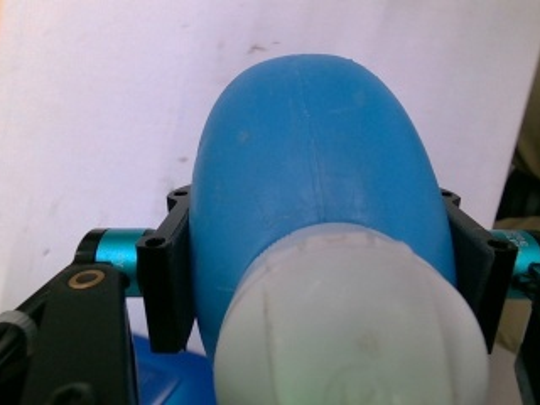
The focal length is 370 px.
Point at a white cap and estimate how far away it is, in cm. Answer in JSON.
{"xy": [350, 331], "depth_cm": 5.4}
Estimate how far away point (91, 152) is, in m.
0.356
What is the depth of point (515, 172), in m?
0.515
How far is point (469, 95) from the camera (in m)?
0.313
